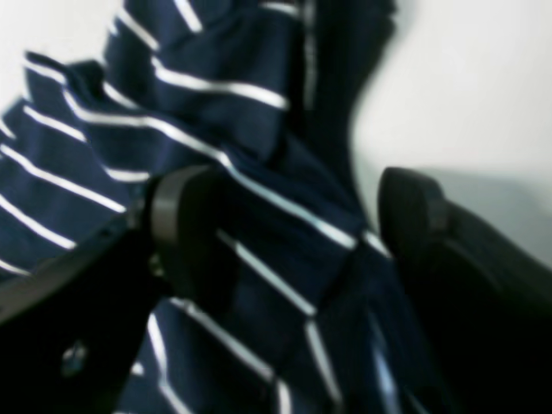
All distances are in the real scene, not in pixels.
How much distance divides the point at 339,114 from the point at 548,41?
0.069 metres

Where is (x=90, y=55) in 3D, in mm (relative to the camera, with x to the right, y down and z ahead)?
(-105, -86, 185)

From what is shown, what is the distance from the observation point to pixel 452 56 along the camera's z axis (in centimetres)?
10.5

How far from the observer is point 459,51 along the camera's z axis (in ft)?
0.342

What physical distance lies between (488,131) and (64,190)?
16.7 centimetres

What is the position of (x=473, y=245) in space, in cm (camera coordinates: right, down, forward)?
(4.1, 0.8, 6.3)

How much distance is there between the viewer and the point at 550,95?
0.093 metres

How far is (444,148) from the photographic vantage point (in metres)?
0.107

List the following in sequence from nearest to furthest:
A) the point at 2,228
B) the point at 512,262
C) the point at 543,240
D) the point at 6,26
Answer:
the point at 512,262 < the point at 543,240 < the point at 2,228 < the point at 6,26

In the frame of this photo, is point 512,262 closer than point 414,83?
Yes

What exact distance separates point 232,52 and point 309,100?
0.098 feet

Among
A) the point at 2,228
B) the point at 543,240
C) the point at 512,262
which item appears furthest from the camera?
the point at 2,228

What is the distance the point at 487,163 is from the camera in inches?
3.99

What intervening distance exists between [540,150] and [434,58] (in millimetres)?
46

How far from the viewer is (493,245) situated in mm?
62

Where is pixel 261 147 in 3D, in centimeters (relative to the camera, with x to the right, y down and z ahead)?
(-0.5, -1.9, 10.4)

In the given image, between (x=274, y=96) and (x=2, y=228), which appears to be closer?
(x=274, y=96)

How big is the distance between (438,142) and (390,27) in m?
0.046

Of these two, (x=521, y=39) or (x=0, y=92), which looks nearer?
(x=521, y=39)

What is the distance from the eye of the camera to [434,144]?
0.356 ft

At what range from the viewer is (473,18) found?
102mm

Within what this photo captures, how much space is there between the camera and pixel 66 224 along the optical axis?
0.139 m

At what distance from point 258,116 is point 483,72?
0.252 ft
